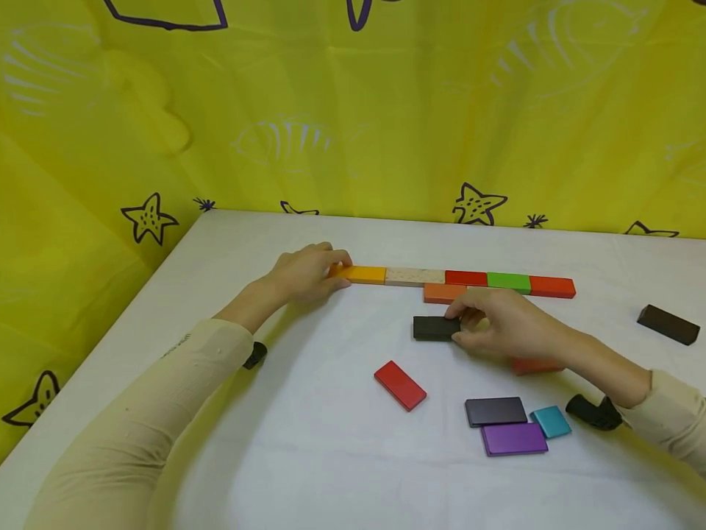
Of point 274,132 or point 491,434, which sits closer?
point 491,434

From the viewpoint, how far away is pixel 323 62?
43.0cm

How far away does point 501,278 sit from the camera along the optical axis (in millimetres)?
497

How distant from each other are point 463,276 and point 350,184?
25.2 cm

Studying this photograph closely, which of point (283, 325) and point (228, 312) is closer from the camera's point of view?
point (228, 312)

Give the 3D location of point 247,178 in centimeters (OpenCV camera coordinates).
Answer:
(-18.1, -16.5, 61.4)

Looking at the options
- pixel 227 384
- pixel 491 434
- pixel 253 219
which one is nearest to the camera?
pixel 491 434

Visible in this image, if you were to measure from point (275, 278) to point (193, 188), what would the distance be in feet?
1.142

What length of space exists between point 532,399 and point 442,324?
0.137m

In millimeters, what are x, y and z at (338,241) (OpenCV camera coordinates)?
(-24, -45, 595)

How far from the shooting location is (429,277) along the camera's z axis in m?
0.515

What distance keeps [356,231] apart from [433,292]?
0.633 ft

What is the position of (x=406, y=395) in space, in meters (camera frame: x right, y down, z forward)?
(0.062, 0.168, 0.397)

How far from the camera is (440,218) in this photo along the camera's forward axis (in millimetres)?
607

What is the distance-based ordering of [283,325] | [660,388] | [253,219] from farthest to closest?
[253,219]
[283,325]
[660,388]

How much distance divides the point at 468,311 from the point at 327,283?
197 mm

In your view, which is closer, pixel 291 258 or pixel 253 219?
pixel 291 258

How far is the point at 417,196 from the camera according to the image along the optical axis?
1.909 feet

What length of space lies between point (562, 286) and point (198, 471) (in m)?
0.512

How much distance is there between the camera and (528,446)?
1.136 feet

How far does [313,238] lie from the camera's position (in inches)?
23.63

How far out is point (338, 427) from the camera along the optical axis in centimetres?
39.2

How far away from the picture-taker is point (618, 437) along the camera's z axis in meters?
0.348
